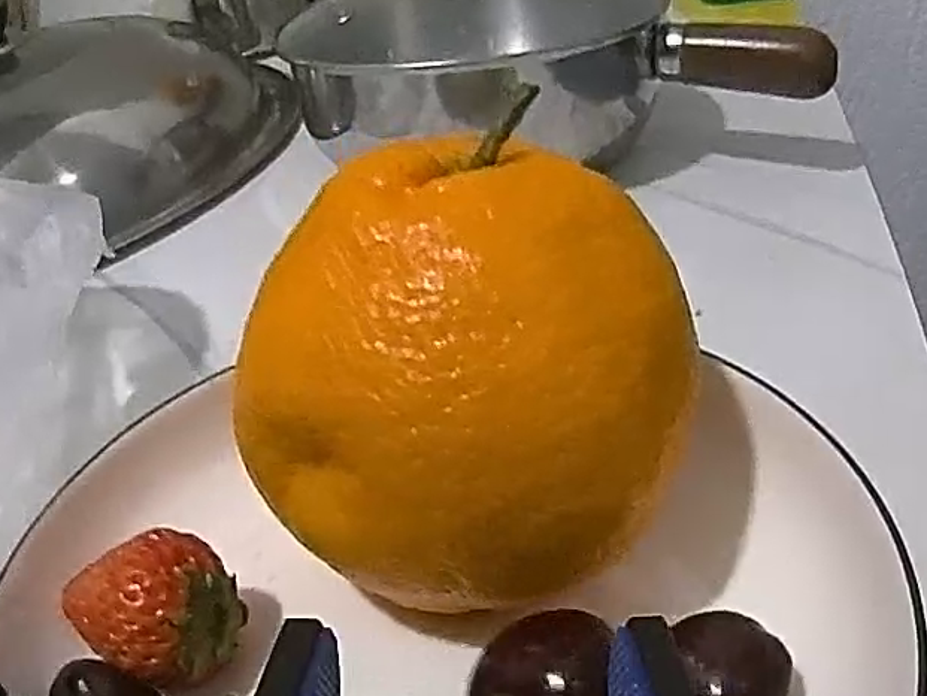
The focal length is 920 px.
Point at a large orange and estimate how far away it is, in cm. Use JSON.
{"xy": [472, 357], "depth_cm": 14.5}
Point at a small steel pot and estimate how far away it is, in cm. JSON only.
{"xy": [439, 26], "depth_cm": 37.5}
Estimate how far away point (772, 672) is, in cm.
15.2
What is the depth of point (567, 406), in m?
0.15
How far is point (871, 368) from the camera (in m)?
0.26
